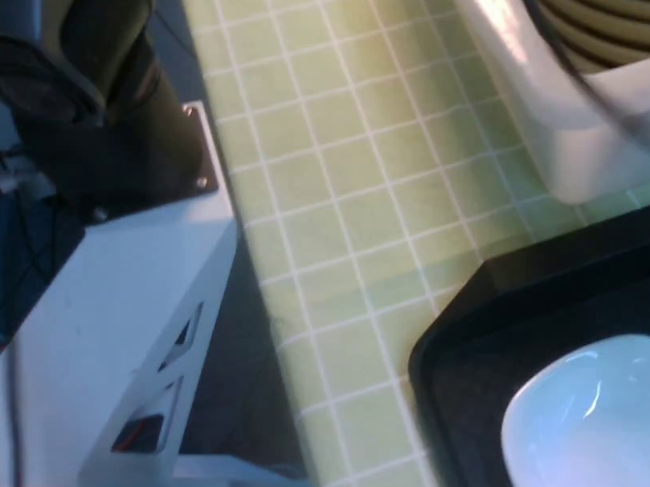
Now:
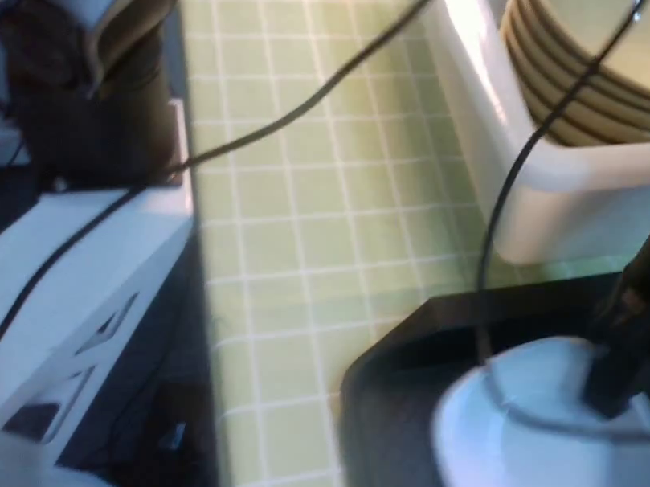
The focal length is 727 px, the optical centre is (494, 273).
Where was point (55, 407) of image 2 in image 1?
[159, 416]
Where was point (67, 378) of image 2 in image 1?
[162, 390]
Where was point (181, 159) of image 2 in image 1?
[213, 162]
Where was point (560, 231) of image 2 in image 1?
[611, 161]
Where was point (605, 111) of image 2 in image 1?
[636, 18]
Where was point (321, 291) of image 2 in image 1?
[374, 272]
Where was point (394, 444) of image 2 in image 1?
[472, 418]
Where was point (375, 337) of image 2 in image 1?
[436, 310]
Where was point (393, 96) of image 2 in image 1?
[413, 45]
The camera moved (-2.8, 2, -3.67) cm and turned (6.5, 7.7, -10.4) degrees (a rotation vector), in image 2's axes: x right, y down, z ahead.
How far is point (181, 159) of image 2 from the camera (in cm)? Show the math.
In image 1: (213, 162)
Lens distortion: small
With the camera's turn undone = (213, 162) rotated by (-6.5, -7.7, 10.4) degrees = (119, 181)
Shift in x = 119 - 181 = -62 px
Pixels from centre = 119 - 494 = -375 px
Depth = (focal length · move right - pixels from centre · move ahead) / shift = (727 · (-2.8) - (-375) · (-3.67)) / (-62) = (-2035.6 - 1376.25) / (-62) = -3411.85 / (-62) = 55.0 cm
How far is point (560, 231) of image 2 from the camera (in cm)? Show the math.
In image 1: (611, 161)
Lens distortion: small
With the camera's turn undone = (611, 161) rotated by (-6.5, -7.7, 10.4) degrees = (523, 259)
Shift in x = 523 - 560 = -37 px
Pixels from centre = 523 - 494 = 29 px
Depth = (focal length · move right - pixels from centre · move ahead) / shift = (727 · (-2.8) - 29 · (-3.67)) / (-37) = (-2035.6 - (-106.43)) / (-37) = -1929.17 / (-37) = 52.1 cm
